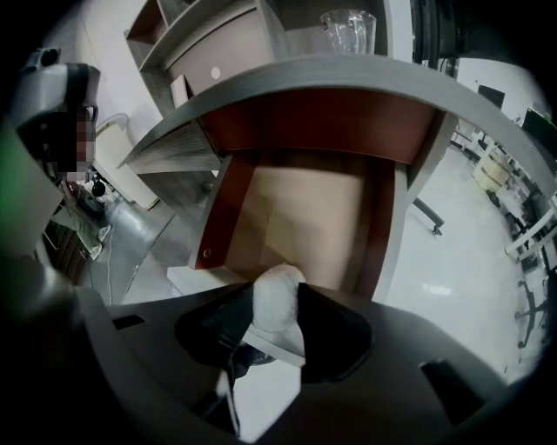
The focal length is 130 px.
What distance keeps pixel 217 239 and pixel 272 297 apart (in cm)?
12.0

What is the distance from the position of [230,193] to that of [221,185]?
0.71 inches

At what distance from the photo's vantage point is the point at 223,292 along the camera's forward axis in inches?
2.86

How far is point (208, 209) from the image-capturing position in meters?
0.157

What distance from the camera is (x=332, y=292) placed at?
76 millimetres

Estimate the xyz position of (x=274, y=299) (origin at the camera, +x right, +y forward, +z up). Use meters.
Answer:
(-0.004, 0.094, -0.061)

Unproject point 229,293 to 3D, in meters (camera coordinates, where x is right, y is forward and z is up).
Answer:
(-0.032, 0.074, -0.045)

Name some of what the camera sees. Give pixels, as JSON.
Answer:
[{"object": "grey wood-grain desk", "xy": [348, 75]}, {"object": "drawer", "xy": [305, 217]}]

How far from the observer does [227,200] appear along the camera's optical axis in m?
0.174

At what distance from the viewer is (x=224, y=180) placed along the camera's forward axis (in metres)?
0.161

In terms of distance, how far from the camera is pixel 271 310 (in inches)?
3.68

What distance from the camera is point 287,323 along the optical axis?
0.091 meters

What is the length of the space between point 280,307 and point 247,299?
27 millimetres

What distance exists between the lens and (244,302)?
8.6cm
